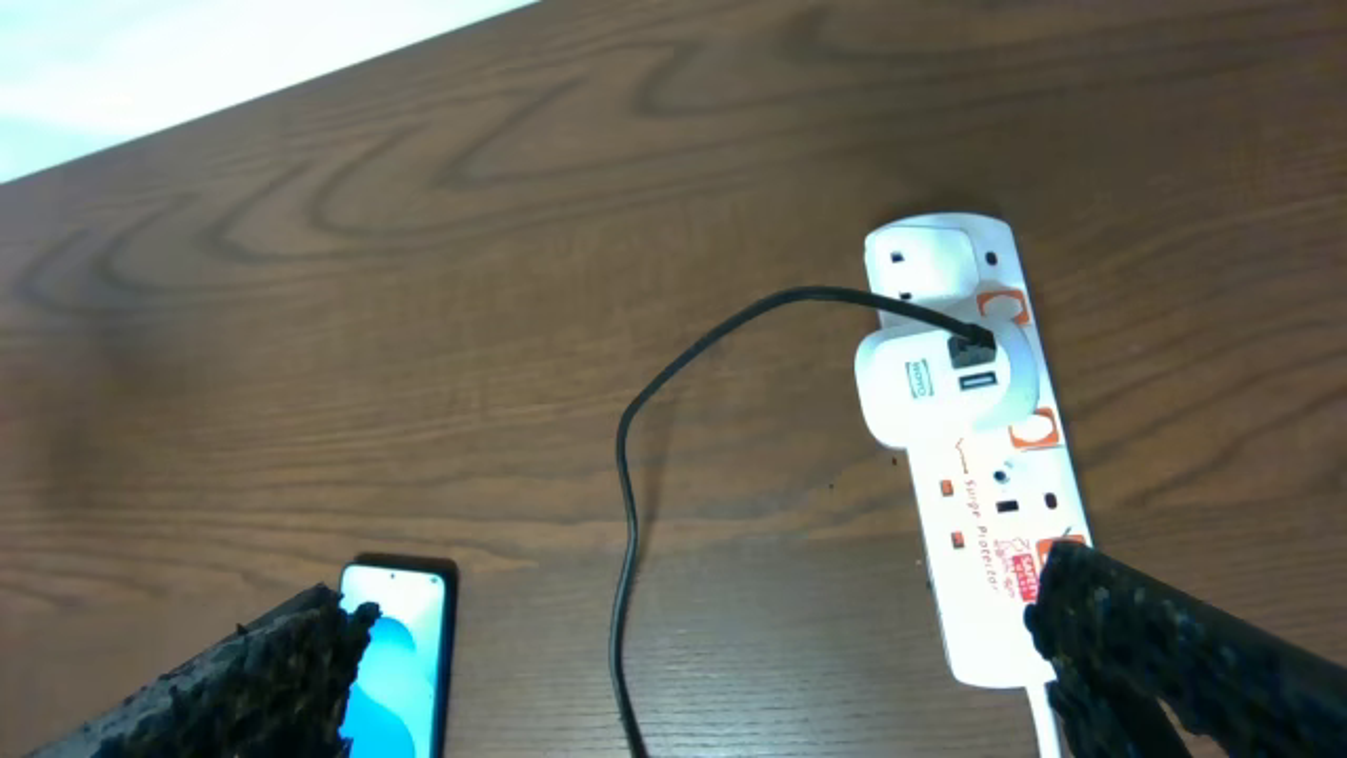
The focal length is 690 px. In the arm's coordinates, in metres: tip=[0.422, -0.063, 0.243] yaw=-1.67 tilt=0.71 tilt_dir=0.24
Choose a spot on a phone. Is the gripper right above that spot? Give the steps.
Phone: at (400, 691)
Going straight down, the gripper lands at: (813, 566)
Gap right in the picture ≈ -0.224 m
Gap up in the picture ≈ -0.070 m
Picture right, in the arm's axes = (cos(yaw), sin(yaw)) = (cos(-1.67), sin(-1.67)) = (-0.099, -0.995)
Picture up, in the arm's axes = (-sin(yaw), cos(yaw)) = (0.995, -0.099)
Move = gap right × picture right + gap up × picture up = -0.224 × (-0.099, -0.995) + (-0.070) × (0.995, -0.099) = (-0.047, 0.230) m
Target = tip + move = (0.422, -0.063) + (-0.047, 0.230) = (0.375, 0.167) m
Length of the move = √((-0.047)² + 0.230²) = 0.235 m
Lined up (within 0.02 m)? 0.235 ≥ 0.02, so no
